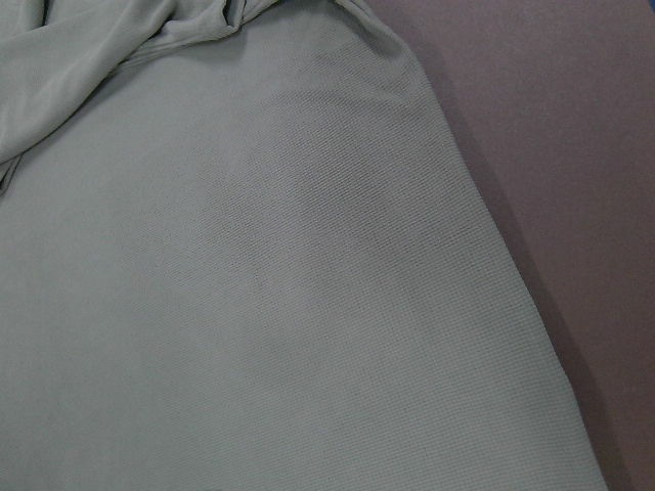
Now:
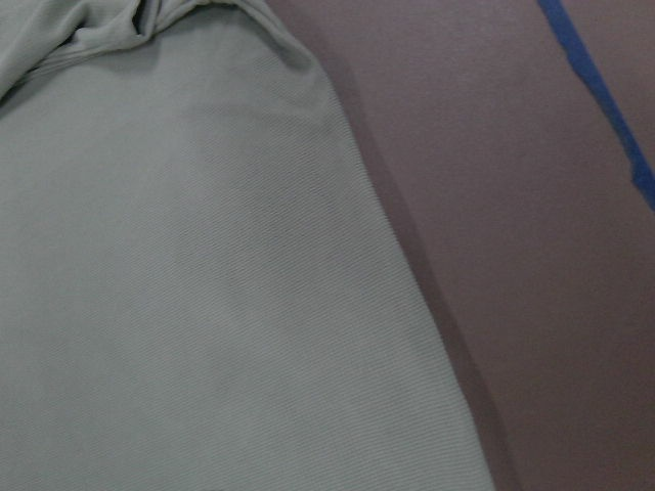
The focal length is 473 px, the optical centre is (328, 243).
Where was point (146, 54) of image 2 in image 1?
[234, 44]
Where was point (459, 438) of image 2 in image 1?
[558, 412]
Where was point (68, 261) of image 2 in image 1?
[161, 242]
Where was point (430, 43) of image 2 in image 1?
[524, 25]
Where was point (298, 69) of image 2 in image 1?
[387, 54]
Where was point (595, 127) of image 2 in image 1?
out of view
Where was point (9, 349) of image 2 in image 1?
[106, 324]
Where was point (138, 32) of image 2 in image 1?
[228, 23]
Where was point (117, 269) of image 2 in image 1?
[209, 250]
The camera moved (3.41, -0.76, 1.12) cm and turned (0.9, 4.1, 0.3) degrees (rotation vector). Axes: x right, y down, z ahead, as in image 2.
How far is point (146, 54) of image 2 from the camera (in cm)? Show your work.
Match in image 1: (234, 44)
Lens distortion: small
Corrected for the turn = (234, 44) rotated by (-0.9, -4.1, -0.3) degrees = (198, 50)
Disparity in x = 198 - 146 = 52 px
Pixels from centre = 198 - 328 = -130 px
Depth = (focal length * move right - pixels from centre * move ahead) / disparity = (473 * 3.41 - (-130) * 1.12) / 52 = (1612.93 - (-145.6)) / 52 = 1758.53 / 52 = 33.8 cm
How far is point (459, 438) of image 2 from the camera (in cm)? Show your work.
Match in image 1: (558, 412)
Lens distortion: small
Corrected for the turn = (558, 412) rotated by (-0.9, -4.1, -0.3) degrees = (520, 414)
Disparity in x = 520 - 459 = 61 px
Pixels from centre = 520 - 328 = 192 px
Depth = (focal length * move right - pixels from centre * move ahead) / disparity = (473 * 3.41 - 192 * 1.12) / 61 = (1612.93 - 215.04) / 61 = 1397.89 / 61 = 22.9 cm
